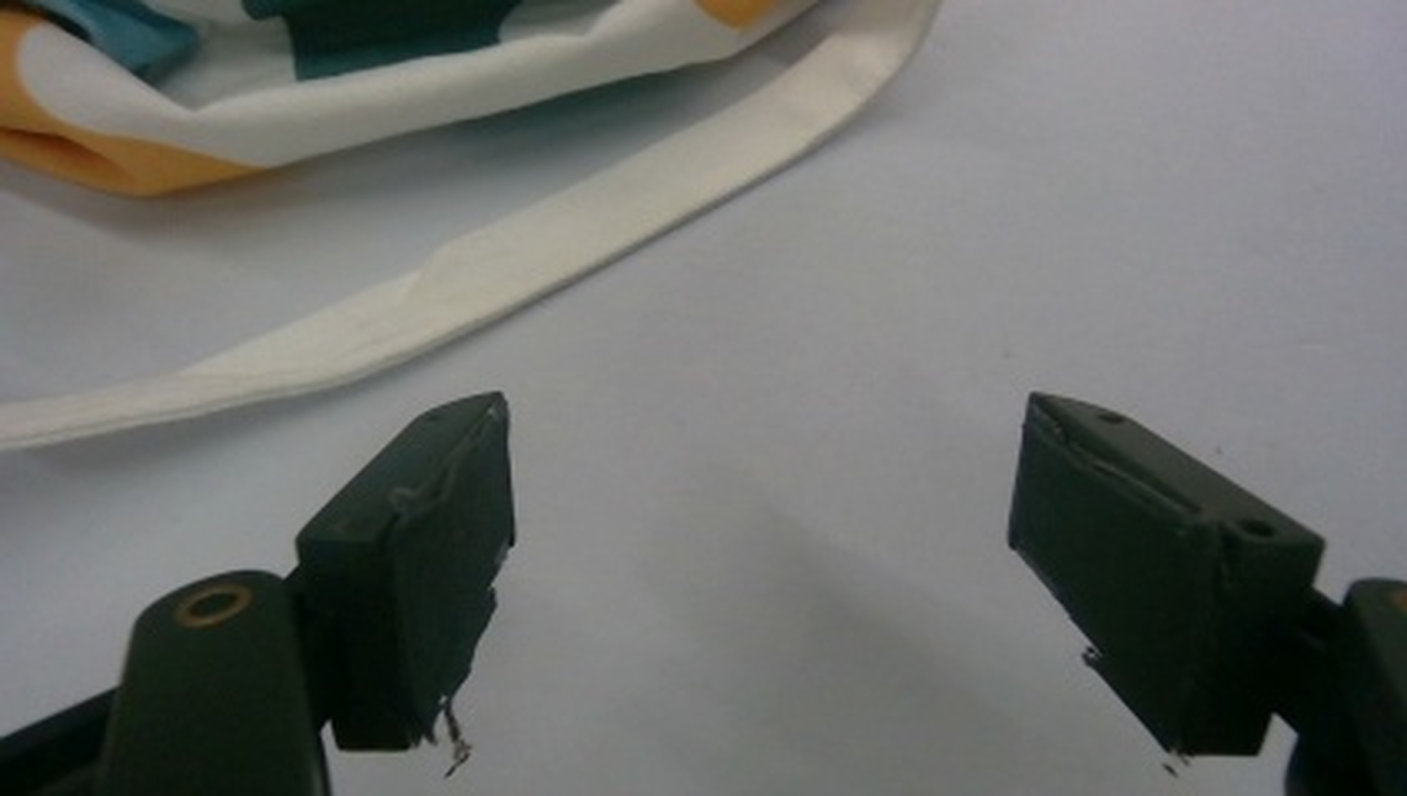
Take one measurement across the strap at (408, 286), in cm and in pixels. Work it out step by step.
Real size ≈ 20.3 cm
Edge pixels: (94, 436), (921, 42)
Apparent size = √((921 - 94)² + (436 - 42)²) = 916 px
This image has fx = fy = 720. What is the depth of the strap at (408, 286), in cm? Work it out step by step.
Distance from the camera = focal length · real size / apparent size = 720 · 20.3 / 916 = 16.0 cm
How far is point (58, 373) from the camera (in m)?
0.147
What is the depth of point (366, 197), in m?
0.166
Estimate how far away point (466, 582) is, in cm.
8.0
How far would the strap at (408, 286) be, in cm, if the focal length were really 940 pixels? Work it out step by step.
Distance from the camera = focal length · real size / apparent size = 940 · 20.3 / 916 = 20.8 cm
